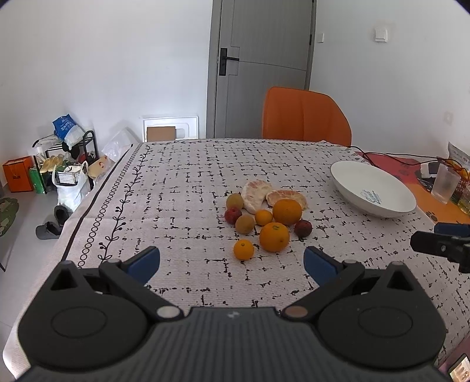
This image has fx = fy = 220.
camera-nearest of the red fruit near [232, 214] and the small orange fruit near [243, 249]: The small orange fruit.
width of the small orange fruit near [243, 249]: 0.025 m.
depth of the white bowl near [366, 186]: 0.435 m.
